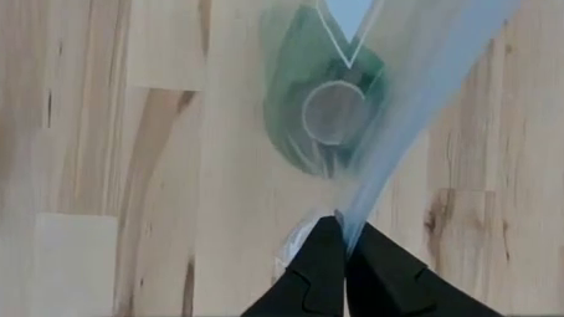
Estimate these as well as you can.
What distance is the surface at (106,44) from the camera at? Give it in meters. 0.226 meters
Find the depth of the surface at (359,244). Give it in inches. 3.3 inches
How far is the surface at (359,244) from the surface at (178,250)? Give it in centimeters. 16.4 centimeters
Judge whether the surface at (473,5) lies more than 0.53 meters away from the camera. no
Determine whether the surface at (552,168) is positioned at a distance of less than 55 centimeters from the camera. yes
